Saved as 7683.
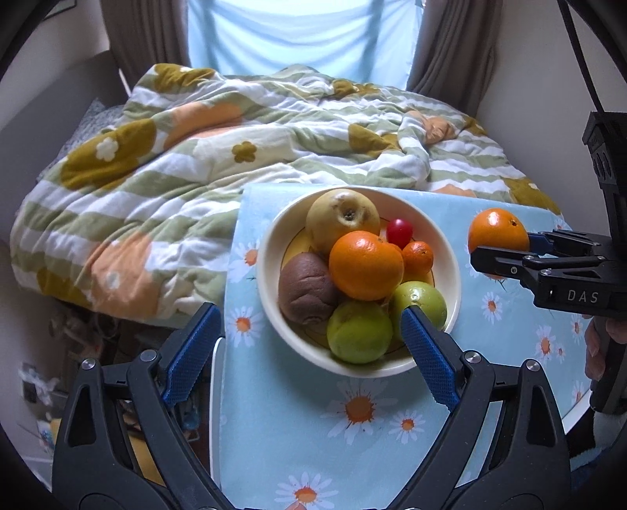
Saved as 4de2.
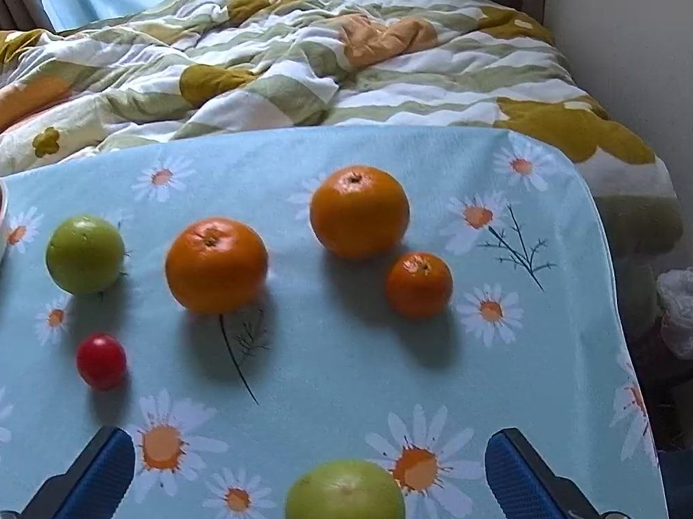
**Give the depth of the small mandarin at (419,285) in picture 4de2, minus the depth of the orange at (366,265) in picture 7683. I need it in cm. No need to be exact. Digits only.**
5

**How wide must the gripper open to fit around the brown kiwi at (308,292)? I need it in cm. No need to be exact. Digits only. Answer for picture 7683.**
5

